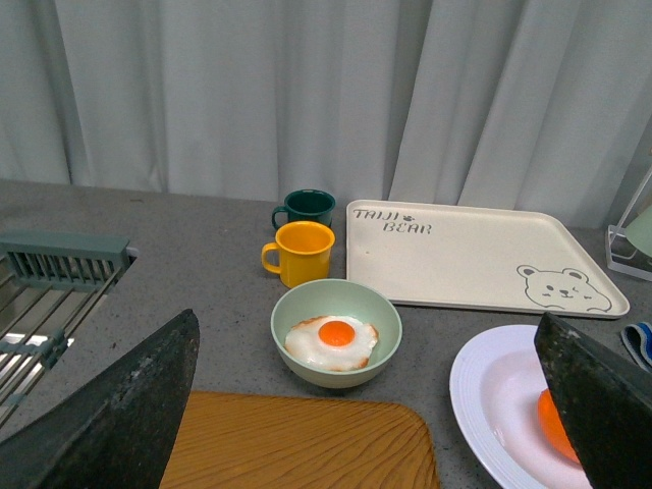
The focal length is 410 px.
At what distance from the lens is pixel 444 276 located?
1.922 feet

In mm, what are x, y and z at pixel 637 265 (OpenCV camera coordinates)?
(483, 23, 623)

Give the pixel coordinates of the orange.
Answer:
[549,424]

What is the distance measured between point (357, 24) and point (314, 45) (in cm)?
7.1

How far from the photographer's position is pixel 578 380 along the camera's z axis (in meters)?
0.08

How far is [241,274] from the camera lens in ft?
1.87

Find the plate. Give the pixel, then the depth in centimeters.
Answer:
(479, 376), 40.5 centimeters

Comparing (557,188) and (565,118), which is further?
(557,188)

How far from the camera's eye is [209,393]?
390 millimetres

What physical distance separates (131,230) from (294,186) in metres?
0.29

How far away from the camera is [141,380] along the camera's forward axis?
0.240ft

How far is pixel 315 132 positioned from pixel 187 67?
225mm

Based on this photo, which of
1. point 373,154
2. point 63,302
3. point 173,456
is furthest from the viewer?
point 373,154

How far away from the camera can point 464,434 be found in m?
0.35

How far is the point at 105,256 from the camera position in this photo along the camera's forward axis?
600 mm

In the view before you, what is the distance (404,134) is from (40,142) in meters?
0.65

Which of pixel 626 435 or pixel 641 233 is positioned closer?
pixel 626 435

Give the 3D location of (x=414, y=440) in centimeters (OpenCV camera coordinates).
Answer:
(8.0, 17.0, 36.2)

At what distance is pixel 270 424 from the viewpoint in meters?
0.37
